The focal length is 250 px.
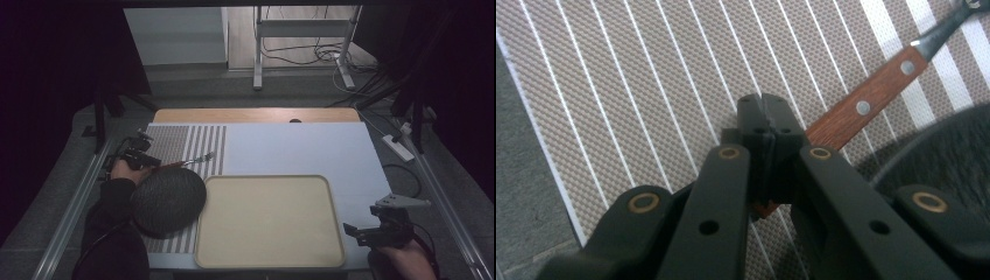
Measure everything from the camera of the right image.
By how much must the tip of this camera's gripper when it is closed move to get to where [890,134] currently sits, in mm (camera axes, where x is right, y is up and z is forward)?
(62, -2, 7)

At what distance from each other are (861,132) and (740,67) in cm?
6.1

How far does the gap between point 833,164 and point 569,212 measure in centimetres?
9.8

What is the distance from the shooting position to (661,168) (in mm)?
102

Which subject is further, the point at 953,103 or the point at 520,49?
the point at 953,103

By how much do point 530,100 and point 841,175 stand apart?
4.53 inches

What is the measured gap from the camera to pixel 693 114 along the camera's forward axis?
0.344 feet

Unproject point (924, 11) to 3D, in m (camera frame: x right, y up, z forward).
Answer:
(0.088, 0.062, 0.122)

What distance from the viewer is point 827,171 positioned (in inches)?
2.64

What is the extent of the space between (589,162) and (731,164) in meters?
0.063

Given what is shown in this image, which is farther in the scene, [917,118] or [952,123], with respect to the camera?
[917,118]

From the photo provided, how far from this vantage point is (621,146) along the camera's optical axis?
0.329 feet

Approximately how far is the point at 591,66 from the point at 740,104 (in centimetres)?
6.2

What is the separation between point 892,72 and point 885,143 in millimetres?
32

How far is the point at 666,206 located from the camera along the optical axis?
6.0 cm

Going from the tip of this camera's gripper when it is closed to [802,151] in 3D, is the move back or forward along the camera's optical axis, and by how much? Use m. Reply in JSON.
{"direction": "back", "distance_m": 0.032}

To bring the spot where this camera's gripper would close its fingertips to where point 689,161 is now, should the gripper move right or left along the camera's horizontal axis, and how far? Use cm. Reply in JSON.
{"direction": "left", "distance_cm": 2.7}

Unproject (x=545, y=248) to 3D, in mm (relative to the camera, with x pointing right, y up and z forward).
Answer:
(-475, -258, 603)

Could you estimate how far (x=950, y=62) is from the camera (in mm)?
122

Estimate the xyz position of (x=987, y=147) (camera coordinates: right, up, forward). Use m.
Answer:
(0.100, -0.003, 0.103)

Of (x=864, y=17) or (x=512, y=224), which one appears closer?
(x=864, y=17)

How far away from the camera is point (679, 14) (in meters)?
0.106

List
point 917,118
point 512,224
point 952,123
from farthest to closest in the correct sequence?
point 512,224 → point 917,118 → point 952,123

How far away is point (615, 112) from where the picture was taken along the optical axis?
0.331ft

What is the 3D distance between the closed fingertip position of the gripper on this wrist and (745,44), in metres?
0.037

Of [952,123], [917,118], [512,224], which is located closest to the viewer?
[952,123]

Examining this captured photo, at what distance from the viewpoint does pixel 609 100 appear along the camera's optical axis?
0.101 m
